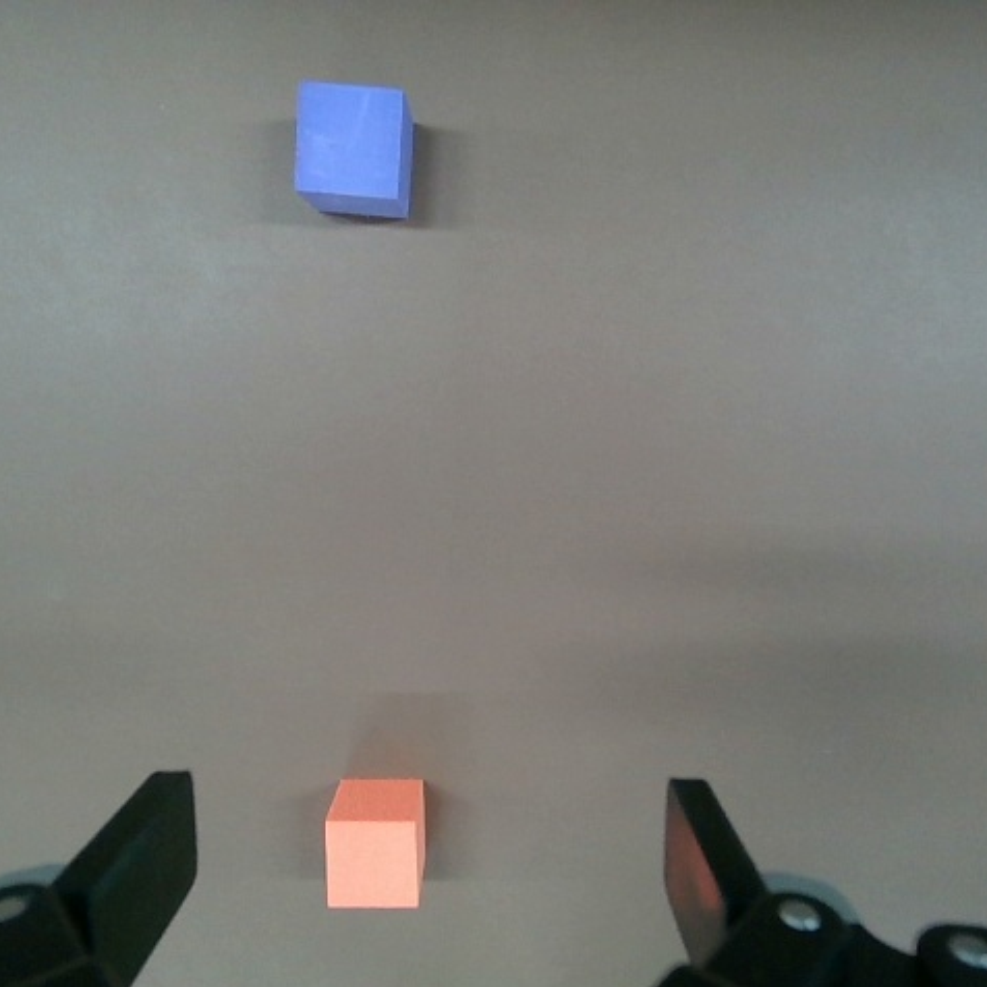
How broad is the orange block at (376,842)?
6.7 centimetres
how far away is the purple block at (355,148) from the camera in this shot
45.9 centimetres
